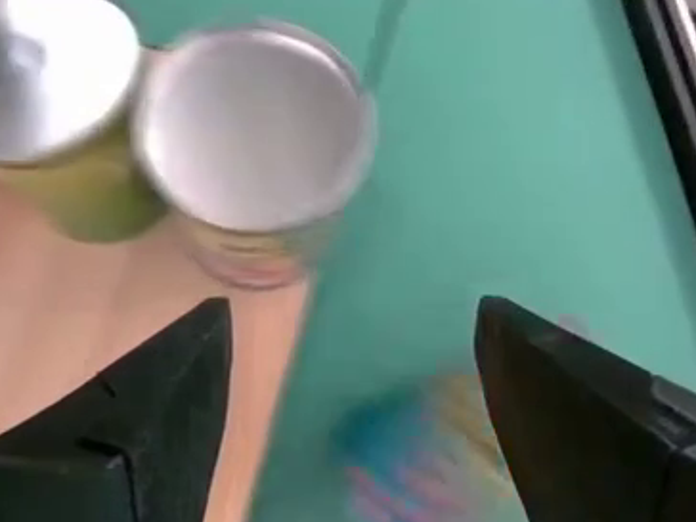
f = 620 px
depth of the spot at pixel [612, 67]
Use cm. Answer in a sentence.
The camera is separated from the spot at pixel [612, 67] by 36.2 centimeters.
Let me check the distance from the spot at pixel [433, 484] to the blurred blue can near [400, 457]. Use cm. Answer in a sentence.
Between the spot at pixel [433, 484] and the blurred blue can near [400, 457], the distance is 1.9 centimeters.
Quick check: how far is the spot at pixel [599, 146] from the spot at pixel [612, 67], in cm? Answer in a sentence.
The spot at pixel [599, 146] and the spot at pixel [612, 67] sit about 5.2 centimeters from each other.
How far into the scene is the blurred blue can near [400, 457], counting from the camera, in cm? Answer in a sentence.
The depth of the blurred blue can near [400, 457] is 30.0 centimeters.
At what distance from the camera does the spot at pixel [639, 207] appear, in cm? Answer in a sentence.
The spot at pixel [639, 207] lies at roughly 34.3 centimeters from the camera.
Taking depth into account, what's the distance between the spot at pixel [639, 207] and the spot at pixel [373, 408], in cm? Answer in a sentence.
The actual distance between the spot at pixel [639, 207] and the spot at pixel [373, 408] is close to 18.1 centimeters.
